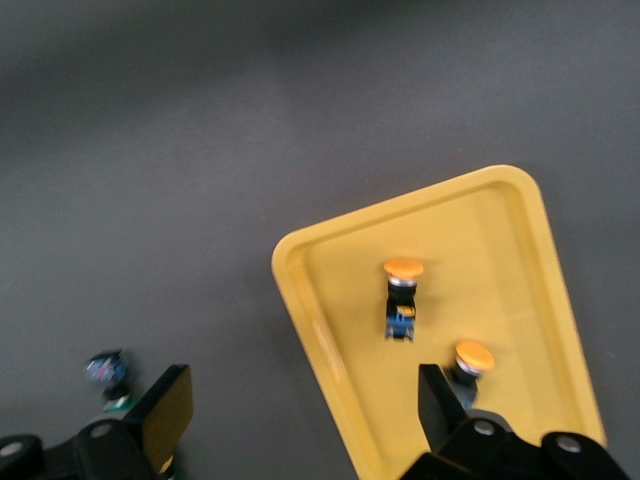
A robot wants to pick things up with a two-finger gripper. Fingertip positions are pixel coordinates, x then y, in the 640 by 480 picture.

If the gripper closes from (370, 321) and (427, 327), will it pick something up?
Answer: Yes

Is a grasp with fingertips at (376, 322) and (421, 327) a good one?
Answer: Yes

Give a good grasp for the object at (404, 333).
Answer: [[376, 294], [424, 295]]

